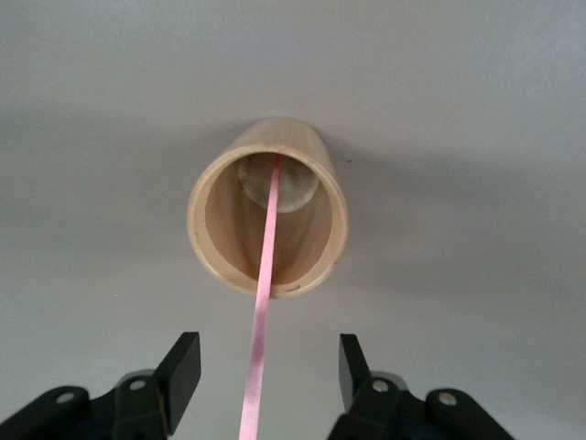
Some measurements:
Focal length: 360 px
pixel x=343, y=45 z distance from camera (centimetres) ... 25
pixel x=341, y=148 z distance from camera (centimetres) ... 28
pixel x=15, y=316 z distance from camera (centimetres) ... 36
pixel x=234, y=197 z distance from camera (centimetres) ... 26
pixel x=453, y=328 z distance from camera (centimetres) ... 35
pixel x=29, y=301 z distance from camera (centimetres) ... 35
est. distance pixel x=341, y=148 to pixel x=234, y=197 (centimetres) ... 9
pixel x=279, y=265 distance to camera (centimetres) ... 21
